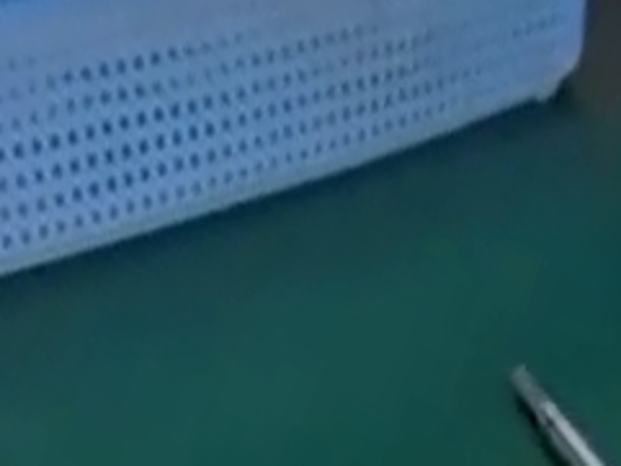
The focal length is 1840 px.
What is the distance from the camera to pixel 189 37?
0.459m

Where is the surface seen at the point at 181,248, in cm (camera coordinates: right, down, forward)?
(-3.4, 0.4, 49.0)

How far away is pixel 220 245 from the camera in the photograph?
19.47 inches

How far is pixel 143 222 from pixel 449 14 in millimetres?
106

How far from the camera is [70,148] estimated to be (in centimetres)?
45.7

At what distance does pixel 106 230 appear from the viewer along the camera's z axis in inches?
18.84

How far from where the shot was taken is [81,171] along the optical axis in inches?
18.23

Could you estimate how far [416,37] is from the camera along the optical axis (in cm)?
51.0

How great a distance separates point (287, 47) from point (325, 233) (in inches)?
2.24

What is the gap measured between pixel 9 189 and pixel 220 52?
0.211 ft

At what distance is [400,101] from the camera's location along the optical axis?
1.679ft

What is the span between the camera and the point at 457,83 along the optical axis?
526 mm

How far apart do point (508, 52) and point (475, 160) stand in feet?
0.109

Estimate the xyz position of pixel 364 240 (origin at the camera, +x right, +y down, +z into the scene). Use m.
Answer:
(0.015, 0.002, 0.507)

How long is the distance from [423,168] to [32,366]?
131 millimetres

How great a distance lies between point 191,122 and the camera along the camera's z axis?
474 millimetres

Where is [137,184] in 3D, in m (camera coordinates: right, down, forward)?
(-0.045, -0.013, 0.475)
